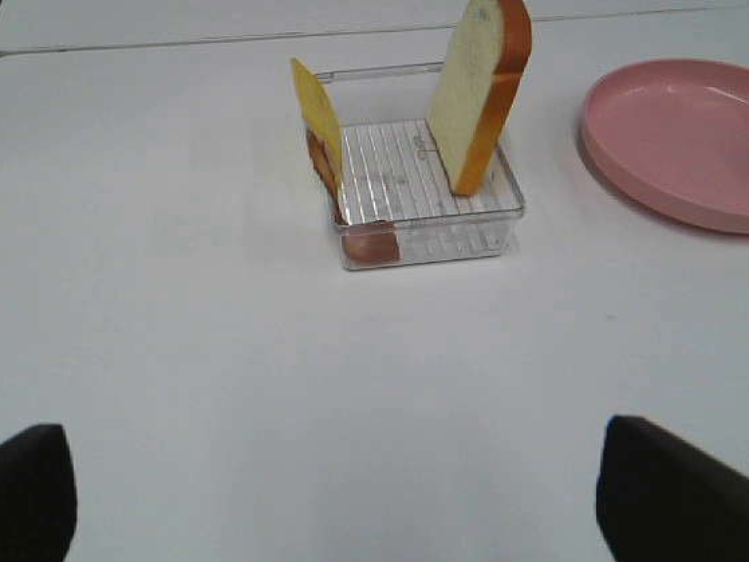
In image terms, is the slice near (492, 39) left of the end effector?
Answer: No
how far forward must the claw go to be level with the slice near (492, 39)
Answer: About 391 millimeters.
